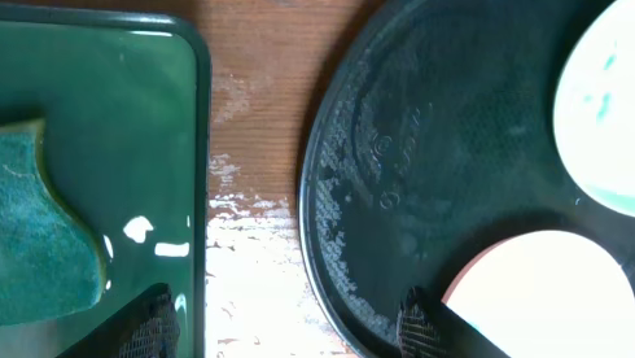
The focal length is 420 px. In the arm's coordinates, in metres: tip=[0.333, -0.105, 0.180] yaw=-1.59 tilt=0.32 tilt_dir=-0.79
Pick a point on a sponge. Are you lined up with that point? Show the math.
Sponge: at (1, 217)
Where the gripper would land: (220, 146)
Gap right in the picture ≈ -0.121 m
Gap up in the picture ≈ -0.029 m
Picture right, in the arm's axes = (cos(yaw), sin(yaw)) = (cos(-1.59), sin(-1.59)) = (-0.019, -1.000)
Picture up, in the arm's axes = (-sin(yaw), cos(yaw)) = (1.000, -0.019)
Move = gap right × picture right + gap up × picture up = -0.121 × (-0.019, -1.000) + (-0.029) × (1.000, -0.019) = (-0.027, 0.122) m
New position = tip + move = (0.333, -0.105) + (-0.027, 0.122) = (0.306, 0.017) m
Distance to move = √((-0.027)² + 0.122²) = 0.125 m
Lined up (within 0.02 m)? 0.125 ≥ 0.02, so no
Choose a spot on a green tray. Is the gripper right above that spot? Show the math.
Green tray: at (162, 119)
Where the gripper would land: (220, 146)
Gap right in the picture ≈ -0.034 m
Gap up in the picture ≈ 0.019 m
Picture right, in the arm's axes = (cos(yaw), sin(yaw)) = (cos(-1.59), sin(-1.59)) = (-0.019, -1.000)
Picture up, in the arm's axes = (-sin(yaw), cos(yaw)) = (1.000, -0.019)
Move = gap right × picture right + gap up × picture up = -0.034 × (-0.019, -1.000) + 0.019 × (1.000, -0.019) = (0.020, 0.034) m
New position = tip + move = (0.333, -0.105) + (0.020, 0.034) = (0.353, -0.071) m
Distance to move = √(0.020² + 0.034²) = 0.039 m
Lined up (within 0.02 m)? 0.039 ≥ 0.02, so no
